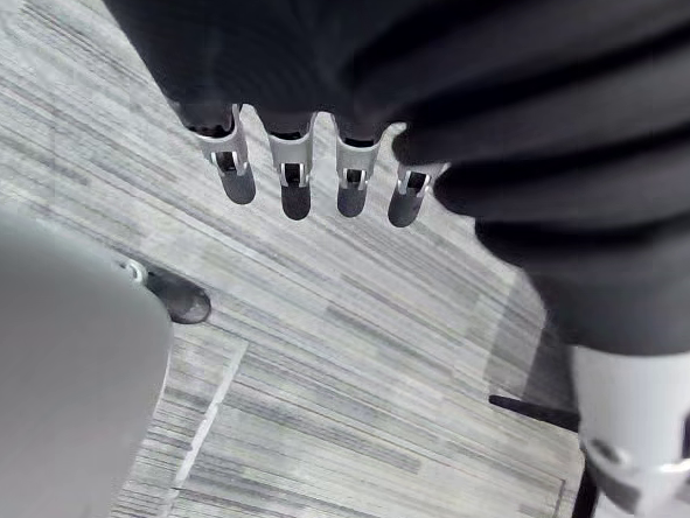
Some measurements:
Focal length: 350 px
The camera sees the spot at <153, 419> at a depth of 54 centimeters.
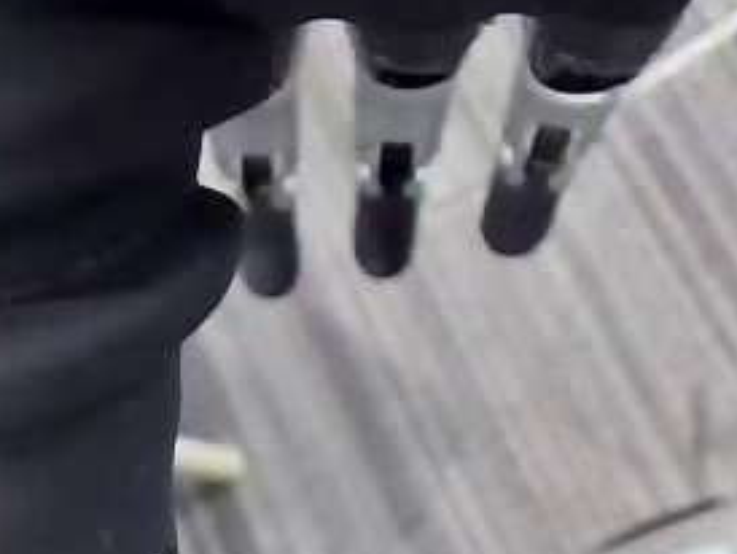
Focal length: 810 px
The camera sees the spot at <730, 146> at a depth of 49 centimeters.
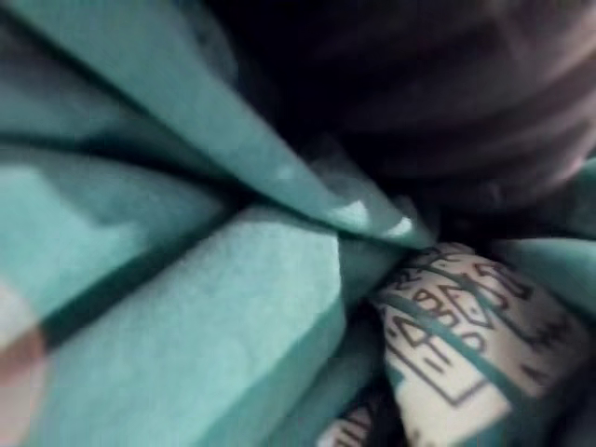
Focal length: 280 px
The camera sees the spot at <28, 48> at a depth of 3 centimeters.
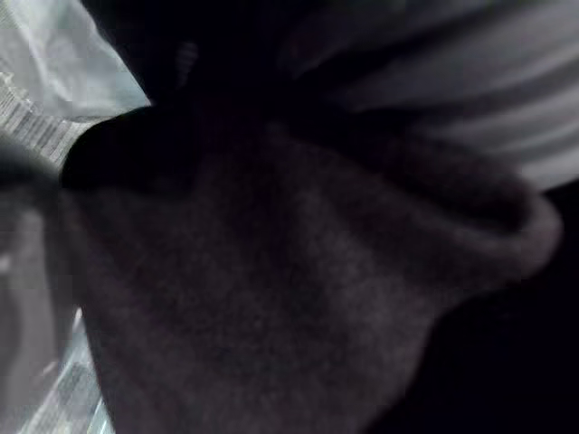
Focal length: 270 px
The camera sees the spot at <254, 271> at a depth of 6 centimeters.
